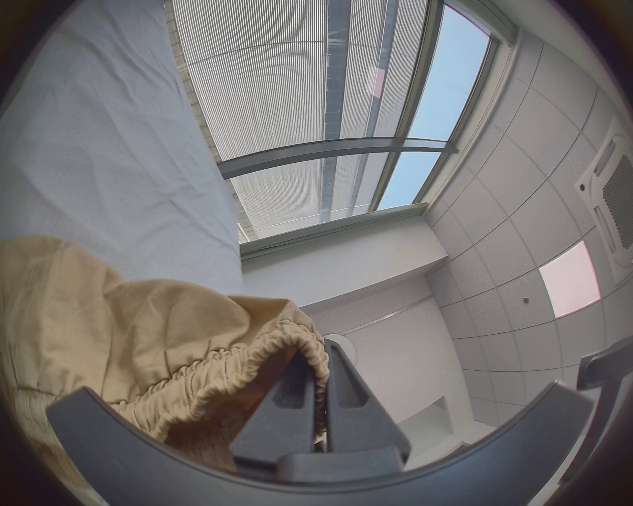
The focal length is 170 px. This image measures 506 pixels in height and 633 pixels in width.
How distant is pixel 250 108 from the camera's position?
2.912 ft

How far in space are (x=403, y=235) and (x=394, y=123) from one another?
5.012 ft

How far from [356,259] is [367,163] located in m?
1.140

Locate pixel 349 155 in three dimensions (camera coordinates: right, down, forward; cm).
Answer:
(31.1, -90.7, 143.0)

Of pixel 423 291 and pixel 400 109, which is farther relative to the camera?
pixel 423 291

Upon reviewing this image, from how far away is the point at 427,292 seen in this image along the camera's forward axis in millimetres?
2729

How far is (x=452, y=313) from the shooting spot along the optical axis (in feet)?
7.534

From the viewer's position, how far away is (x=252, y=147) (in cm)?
115.6

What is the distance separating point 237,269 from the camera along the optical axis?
3.559 feet

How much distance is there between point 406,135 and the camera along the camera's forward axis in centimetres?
135.4

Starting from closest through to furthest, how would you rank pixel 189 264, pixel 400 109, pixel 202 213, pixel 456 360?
pixel 189 264, pixel 202 213, pixel 400 109, pixel 456 360

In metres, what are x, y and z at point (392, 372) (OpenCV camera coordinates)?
(1.188, 1.860, 2.185)

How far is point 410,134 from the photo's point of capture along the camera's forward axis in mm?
1423

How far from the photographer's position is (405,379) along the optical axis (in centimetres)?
213.2

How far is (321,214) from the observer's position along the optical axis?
6.785ft

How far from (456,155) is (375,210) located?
1.347 m

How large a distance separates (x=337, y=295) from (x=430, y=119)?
86.95 inches

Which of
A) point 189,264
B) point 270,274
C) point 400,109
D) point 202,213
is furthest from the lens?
point 270,274

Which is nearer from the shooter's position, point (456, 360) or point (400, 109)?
point (400, 109)

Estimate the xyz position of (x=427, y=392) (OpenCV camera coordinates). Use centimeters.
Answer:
(185.0, 231.6, 201.4)

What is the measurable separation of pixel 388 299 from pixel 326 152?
238.0 cm

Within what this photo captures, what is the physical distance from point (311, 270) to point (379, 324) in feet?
4.814

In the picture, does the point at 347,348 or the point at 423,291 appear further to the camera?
the point at 423,291
